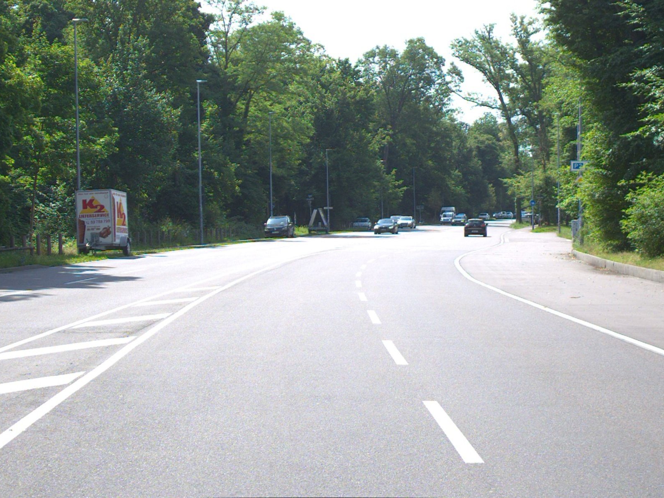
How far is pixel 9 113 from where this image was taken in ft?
171

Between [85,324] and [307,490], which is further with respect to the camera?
[85,324]

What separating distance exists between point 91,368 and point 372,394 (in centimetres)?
332

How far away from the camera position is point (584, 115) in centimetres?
6483

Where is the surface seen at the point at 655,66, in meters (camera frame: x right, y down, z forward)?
(11.14, -6.24, 49.15)

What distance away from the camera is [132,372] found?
1390cm

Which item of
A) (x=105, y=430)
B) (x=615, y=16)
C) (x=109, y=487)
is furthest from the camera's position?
(x=615, y=16)

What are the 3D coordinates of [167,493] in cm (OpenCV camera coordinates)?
(-92, 135, 790)

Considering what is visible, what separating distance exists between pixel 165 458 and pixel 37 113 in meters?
46.0

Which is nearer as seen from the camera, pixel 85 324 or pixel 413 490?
pixel 413 490

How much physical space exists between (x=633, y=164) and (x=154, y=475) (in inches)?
1774

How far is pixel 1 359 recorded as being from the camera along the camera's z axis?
15.1 meters

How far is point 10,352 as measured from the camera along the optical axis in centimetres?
1597

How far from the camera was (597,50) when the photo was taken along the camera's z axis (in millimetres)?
51986

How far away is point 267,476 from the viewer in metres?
8.49

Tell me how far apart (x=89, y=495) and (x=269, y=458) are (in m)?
1.56

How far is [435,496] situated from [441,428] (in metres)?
2.59

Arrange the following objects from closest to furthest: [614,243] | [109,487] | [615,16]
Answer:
[109,487] < [615,16] < [614,243]

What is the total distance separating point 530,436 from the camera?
33.5ft

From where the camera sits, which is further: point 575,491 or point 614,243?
point 614,243

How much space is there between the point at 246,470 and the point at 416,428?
7.32 ft

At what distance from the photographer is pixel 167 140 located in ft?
245

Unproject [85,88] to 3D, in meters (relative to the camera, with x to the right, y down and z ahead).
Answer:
(-10.73, -6.93, 61.63)
